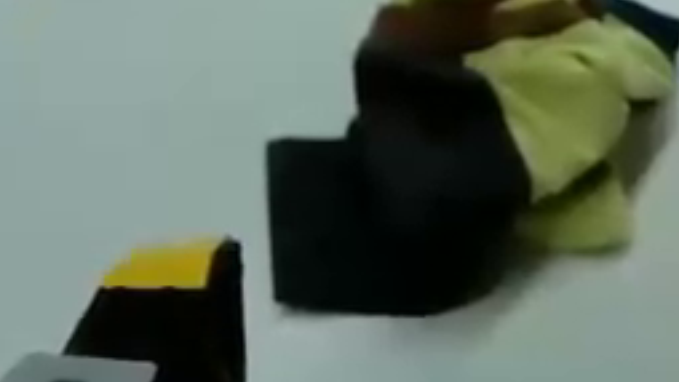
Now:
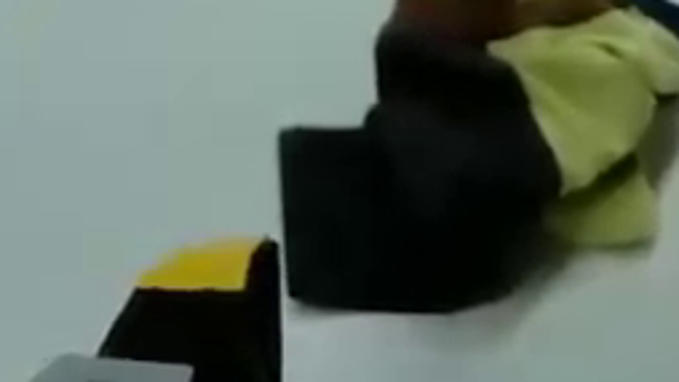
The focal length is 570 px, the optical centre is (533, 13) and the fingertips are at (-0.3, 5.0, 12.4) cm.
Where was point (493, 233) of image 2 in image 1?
[471, 239]
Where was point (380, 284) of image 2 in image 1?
[364, 288]
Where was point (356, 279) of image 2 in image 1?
[341, 283]
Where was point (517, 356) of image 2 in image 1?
[495, 358]
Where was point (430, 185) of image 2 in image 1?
[411, 194]
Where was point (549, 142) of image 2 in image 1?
[520, 151]
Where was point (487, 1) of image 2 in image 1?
[464, 13]
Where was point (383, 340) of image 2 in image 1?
[365, 342]
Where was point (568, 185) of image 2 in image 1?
[538, 192]
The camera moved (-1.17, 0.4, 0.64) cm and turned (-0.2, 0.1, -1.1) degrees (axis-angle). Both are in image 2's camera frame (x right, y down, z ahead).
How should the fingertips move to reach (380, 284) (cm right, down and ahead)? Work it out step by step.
In image 1: (364, 288)
Lens distortion: too large to triangulate
Depth by eye ≈ 18.7 cm
Right of the camera ≈ -5.6 cm
Down from the camera ≈ 10.0 cm
Offset = (right, down, depth) − fingertips = (-5.6, 10.0, 18.7) − (-0.3, 5.0, 12.4) = (-5.3, 5.0, 6.3) cm
Between the fingers? no
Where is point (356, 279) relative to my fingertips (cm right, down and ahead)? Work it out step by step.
In image 1: (341, 283)
Lens distortion: too large to triangulate
Depth by eye ≈ 18.6 cm
Right of the camera ≈ -6.5 cm
Down from the camera ≈ 9.8 cm
Offset = (right, down, depth) − fingertips = (-6.5, 9.8, 18.6) − (-0.3, 5.0, 12.4) = (-6.2, 4.8, 6.2) cm
Between the fingers? no
